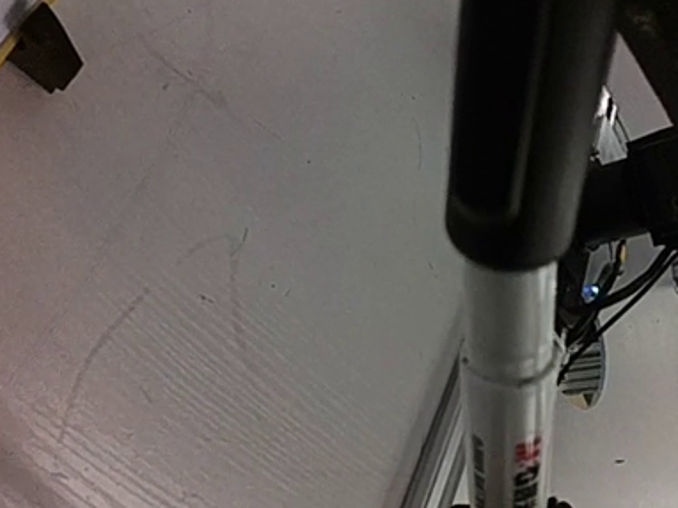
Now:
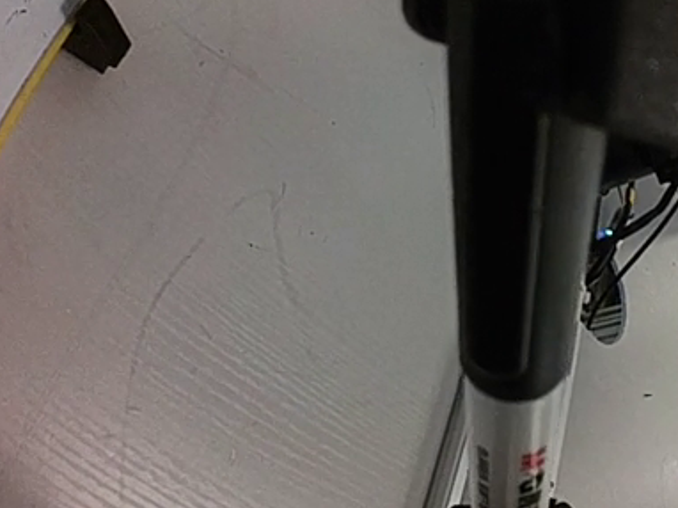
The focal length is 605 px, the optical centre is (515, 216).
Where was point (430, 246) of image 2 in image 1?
[402, 302]
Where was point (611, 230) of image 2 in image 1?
[597, 286]
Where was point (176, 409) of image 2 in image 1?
[108, 478]
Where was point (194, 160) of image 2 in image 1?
[146, 199]
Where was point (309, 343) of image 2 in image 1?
[260, 409]
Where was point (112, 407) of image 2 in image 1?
[37, 473]
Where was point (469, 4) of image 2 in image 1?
on the gripper
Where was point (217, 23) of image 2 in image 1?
[188, 42]
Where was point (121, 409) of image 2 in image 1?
[47, 475]
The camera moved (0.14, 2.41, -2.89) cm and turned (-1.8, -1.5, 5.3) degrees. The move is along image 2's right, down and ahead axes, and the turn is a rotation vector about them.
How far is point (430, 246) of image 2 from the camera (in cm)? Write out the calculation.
Match in image 1: (402, 302)
Lens distortion: small
Without the rotation = (402, 302) rotated by (1.8, 1.5, -5.3) degrees = (426, 292)
Parallax in y = 292 - 246 = 46 px
Pixels from centre = 292 - 216 = 76 px
Depth = (focal length * move down - pixels from centre * move ahead) / parallax = (605 * 2.41 - 76 * (-2.89)) / 46 = (1458.05 - (-219.64)) / 46 = 1677.69 / 46 = 36.5 cm
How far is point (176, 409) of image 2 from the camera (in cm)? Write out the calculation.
Match in image 1: (108, 478)
Lens distortion: too large to triangulate
Depth ≈ 19.9 cm
